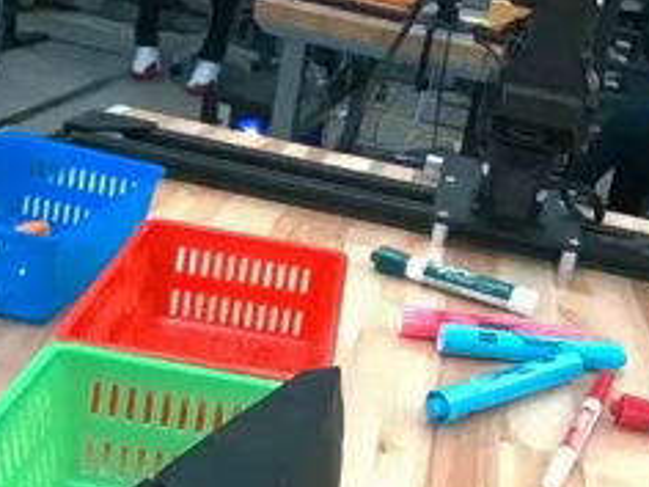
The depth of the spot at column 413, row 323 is 55 cm.
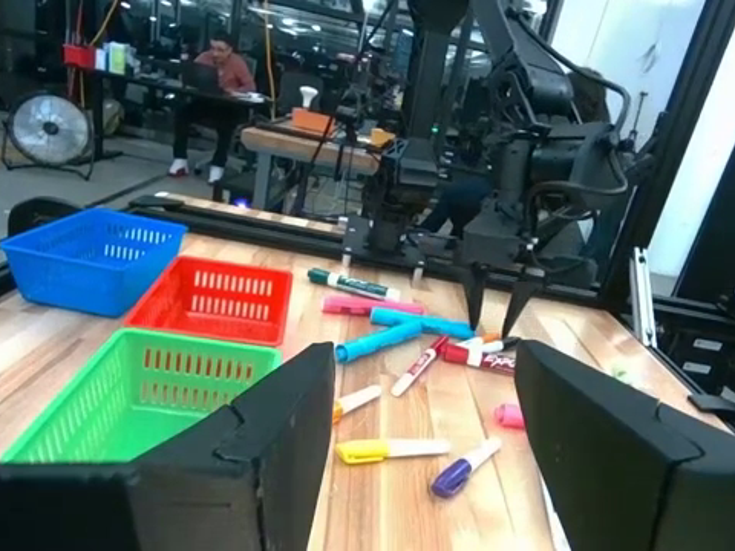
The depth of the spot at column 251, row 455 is 6 cm.
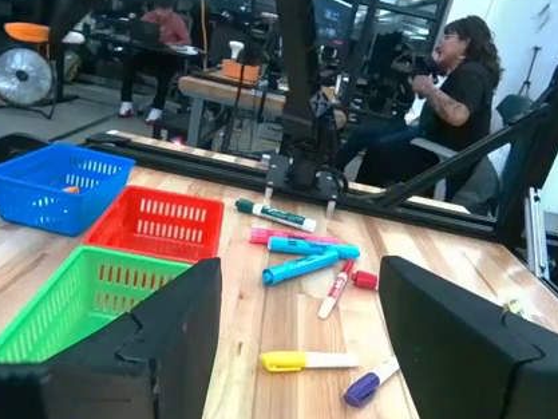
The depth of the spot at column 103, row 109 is 413 cm.
